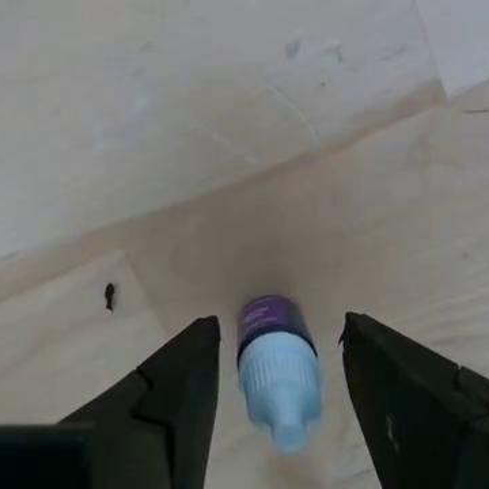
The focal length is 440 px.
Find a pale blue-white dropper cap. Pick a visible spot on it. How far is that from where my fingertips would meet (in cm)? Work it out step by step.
Where the fingertips would meet: pixel (278, 325), depth ≈ 11.0 cm
Pale blue-white dropper cap: pixel (280, 375), depth ≈ 7.9 cm
Forward = object depth − fingertip depth = 7.9 − 11.0 = -3.1 cm
Right of the fingertips ≈ -0.2 cm
Down from the fingertips ≈ 0.4 cm
Straight-line distance = √(forward² + right² + down²) = √((-3.1)² + (-0.2)² + 0.4²) = 3.1 cm
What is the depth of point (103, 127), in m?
0.104
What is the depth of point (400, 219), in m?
0.112
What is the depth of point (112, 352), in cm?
11.9
